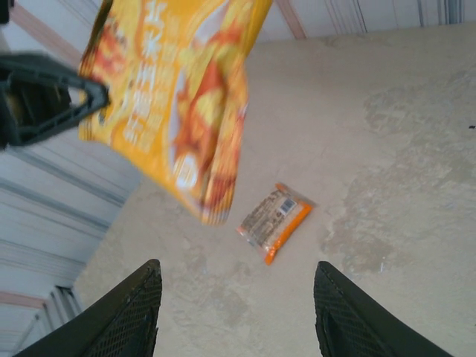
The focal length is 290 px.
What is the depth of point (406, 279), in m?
0.31
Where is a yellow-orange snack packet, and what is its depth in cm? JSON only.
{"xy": [178, 97], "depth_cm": 17.6}
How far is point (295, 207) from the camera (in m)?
0.41
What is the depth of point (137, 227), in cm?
62.9
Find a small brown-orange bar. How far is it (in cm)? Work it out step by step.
Position in the image: (275, 222)
Edge pixels: (256, 206), (291, 234)
Apparent span = √((291 - 256)² + (234 - 206)²) = 45 px
Real span ≈ 6.8 cm
Depth = focal length × real span / apparent span = 290 × 6.8 / 45 = 43.8 cm
